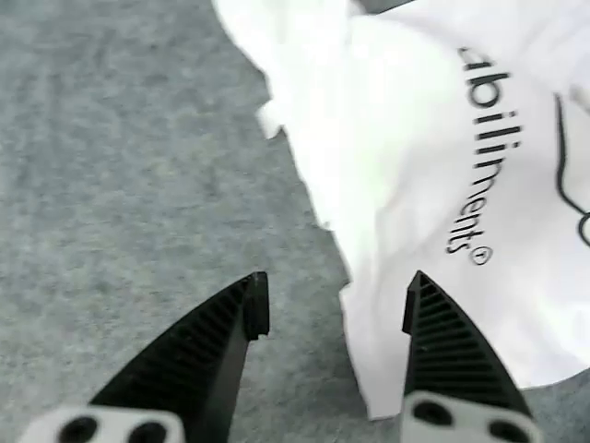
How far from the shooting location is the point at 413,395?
7.9 centimetres

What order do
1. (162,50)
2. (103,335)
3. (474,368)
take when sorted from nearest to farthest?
(474,368)
(162,50)
(103,335)

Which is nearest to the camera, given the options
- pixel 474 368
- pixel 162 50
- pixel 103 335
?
pixel 474 368

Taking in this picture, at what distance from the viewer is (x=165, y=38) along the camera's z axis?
19.4 centimetres

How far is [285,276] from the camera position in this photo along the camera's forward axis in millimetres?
233

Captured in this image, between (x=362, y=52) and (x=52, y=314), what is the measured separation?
8.48 inches

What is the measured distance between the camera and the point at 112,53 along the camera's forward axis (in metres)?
0.195

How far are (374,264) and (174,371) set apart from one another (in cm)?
16.1

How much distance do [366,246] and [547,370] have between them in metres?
0.141

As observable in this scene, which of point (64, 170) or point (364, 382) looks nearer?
point (64, 170)

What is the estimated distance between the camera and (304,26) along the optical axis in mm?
194

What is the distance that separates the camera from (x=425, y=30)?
196 mm

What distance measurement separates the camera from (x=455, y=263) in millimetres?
235

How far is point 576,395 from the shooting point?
0.884 feet

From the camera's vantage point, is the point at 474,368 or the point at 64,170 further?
the point at 64,170

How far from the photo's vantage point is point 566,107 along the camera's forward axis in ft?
0.689

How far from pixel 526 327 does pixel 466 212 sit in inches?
3.32

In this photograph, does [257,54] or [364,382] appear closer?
[257,54]

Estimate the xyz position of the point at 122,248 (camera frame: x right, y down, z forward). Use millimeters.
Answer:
(-86, 17, 224)

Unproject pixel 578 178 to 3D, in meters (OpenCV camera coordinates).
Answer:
(0.155, -0.020, 0.221)

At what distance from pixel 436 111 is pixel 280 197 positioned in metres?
0.088

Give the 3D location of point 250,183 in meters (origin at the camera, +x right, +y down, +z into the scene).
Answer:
(-0.017, -0.018, 0.216)

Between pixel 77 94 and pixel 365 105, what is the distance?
0.452 ft
